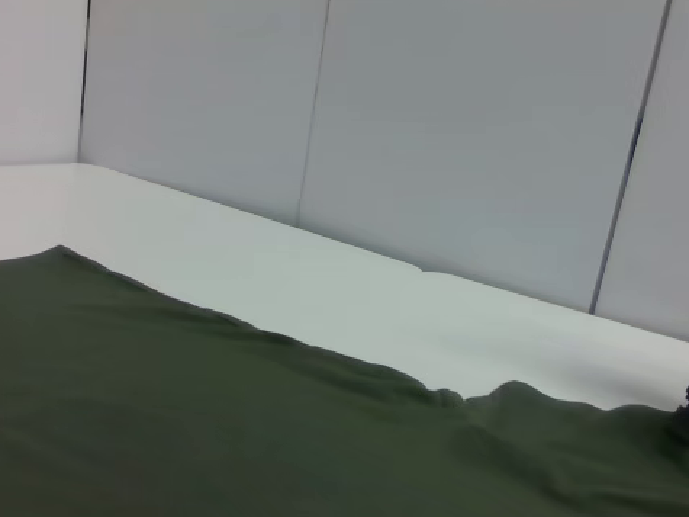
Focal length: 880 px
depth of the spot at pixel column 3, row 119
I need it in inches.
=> 45.3
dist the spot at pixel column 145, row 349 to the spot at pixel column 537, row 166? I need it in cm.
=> 50.0
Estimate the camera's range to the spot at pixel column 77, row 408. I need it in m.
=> 0.526
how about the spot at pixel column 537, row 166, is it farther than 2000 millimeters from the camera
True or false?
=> false
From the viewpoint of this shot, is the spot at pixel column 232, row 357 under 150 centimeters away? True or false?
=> true
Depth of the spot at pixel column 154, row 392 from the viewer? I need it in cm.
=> 56.6
